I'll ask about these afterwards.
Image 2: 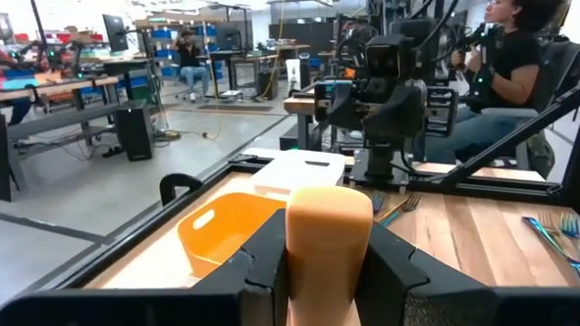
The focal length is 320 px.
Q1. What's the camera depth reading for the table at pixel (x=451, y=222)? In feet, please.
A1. 1.9 feet

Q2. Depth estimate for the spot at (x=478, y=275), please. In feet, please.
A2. 1.4 feet

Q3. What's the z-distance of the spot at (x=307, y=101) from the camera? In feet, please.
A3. 5.9 feet

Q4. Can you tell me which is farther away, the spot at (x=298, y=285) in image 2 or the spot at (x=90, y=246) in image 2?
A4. the spot at (x=90, y=246) in image 2

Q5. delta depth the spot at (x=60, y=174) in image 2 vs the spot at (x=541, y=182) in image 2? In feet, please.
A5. 8.2 feet

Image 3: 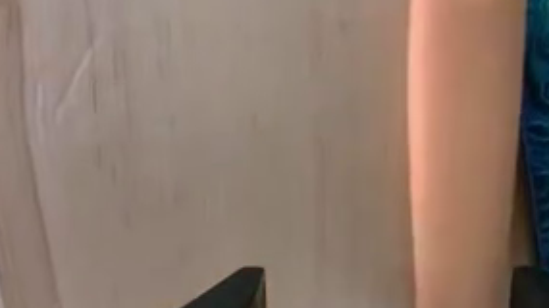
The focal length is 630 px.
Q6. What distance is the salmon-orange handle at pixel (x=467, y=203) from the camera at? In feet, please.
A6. 0.4 feet

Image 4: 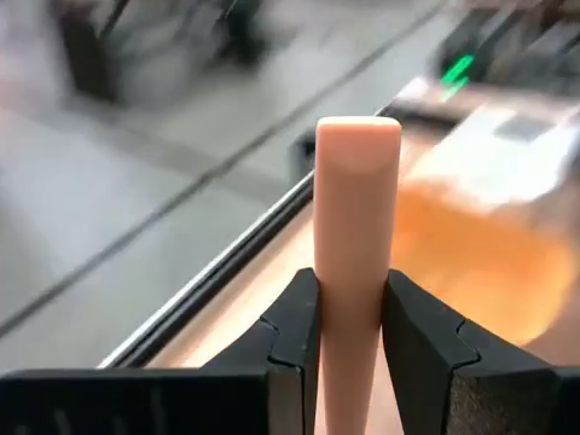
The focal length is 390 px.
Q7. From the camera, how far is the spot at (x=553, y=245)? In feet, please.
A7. 1.2 feet

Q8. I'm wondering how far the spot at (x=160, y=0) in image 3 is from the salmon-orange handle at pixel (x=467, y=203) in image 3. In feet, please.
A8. 0.2 feet

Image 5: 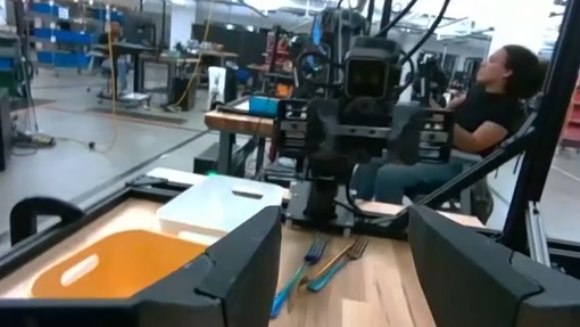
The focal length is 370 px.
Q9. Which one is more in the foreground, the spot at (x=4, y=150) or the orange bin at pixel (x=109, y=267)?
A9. the orange bin at pixel (x=109, y=267)

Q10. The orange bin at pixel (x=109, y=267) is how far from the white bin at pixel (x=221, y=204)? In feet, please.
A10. 0.6 feet

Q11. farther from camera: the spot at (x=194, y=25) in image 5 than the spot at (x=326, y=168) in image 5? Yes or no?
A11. yes

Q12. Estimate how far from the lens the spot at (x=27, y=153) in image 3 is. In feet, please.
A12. 0.4 feet

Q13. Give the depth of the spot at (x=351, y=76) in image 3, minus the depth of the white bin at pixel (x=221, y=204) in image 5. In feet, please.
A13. -1.4 feet

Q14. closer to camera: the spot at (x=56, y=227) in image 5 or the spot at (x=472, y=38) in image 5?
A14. the spot at (x=56, y=227) in image 5

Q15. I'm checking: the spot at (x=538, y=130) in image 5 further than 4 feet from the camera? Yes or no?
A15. no

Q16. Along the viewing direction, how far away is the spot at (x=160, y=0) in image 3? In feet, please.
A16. 0.4 feet

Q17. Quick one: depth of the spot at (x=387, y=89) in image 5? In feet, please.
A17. 1.3 feet

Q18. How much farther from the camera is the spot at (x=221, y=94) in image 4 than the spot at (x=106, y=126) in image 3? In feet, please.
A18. 9.9 feet

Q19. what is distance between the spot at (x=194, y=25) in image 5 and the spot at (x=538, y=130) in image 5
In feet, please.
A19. 16.9 feet

